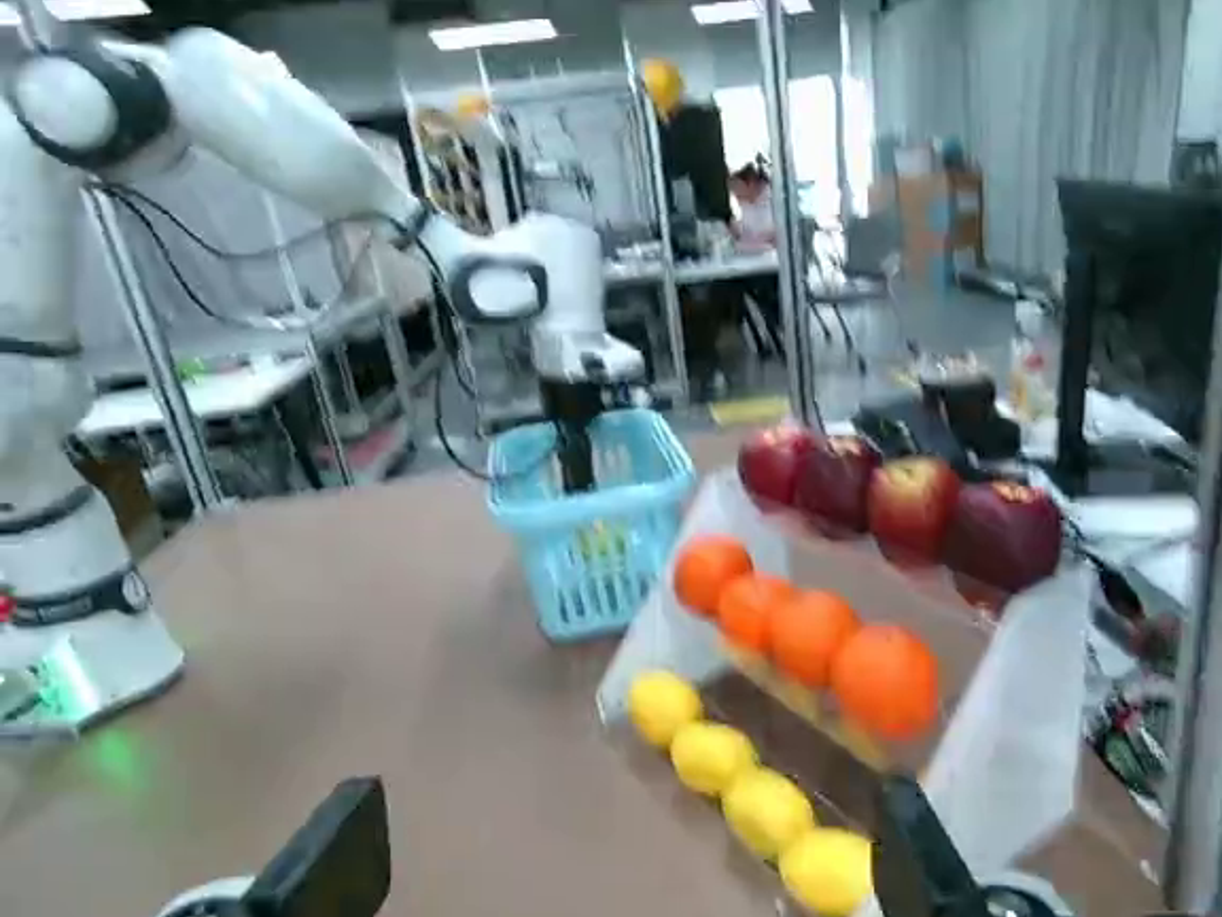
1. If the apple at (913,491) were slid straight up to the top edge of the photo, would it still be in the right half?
yes
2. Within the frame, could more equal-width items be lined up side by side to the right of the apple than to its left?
no
